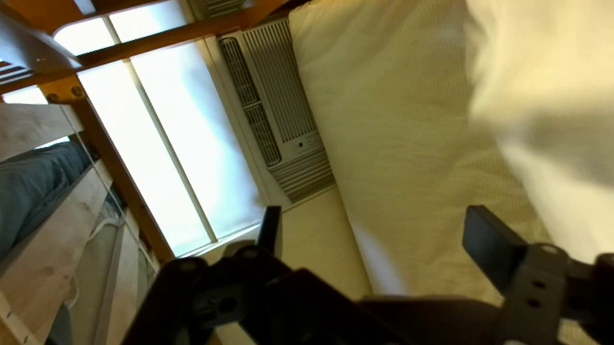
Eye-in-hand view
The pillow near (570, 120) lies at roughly 46 centimeters from the camera.
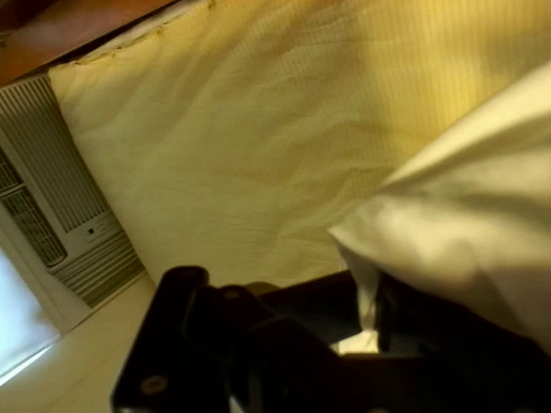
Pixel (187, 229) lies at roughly 94 centimeters from the camera.
